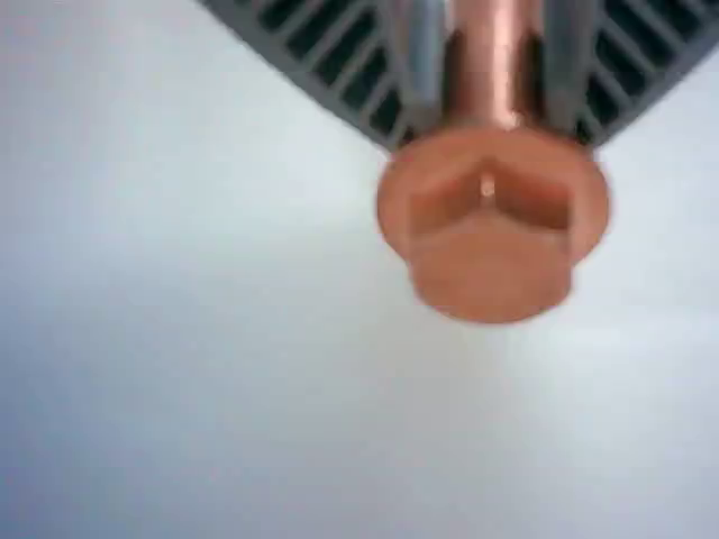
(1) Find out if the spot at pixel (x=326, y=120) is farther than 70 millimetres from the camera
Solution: Yep.
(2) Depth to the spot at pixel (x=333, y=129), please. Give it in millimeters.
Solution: 123
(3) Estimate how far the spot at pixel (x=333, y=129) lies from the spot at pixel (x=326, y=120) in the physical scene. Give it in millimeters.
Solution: 3
